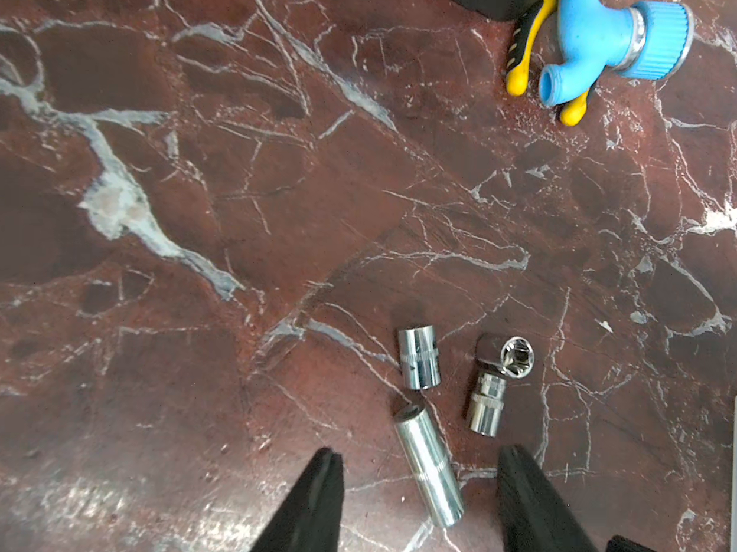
<question>Where does the small silver socket at (485, 403) sit, left or right, with respect to the gripper?</question>
<answer>Right.</answer>
<question>How far forward along the approach axis does the small silver socket at (485, 403) sit relative to the gripper's fingertips? Roughly is fine.</question>
<answer>About 0.07 metres.</answer>
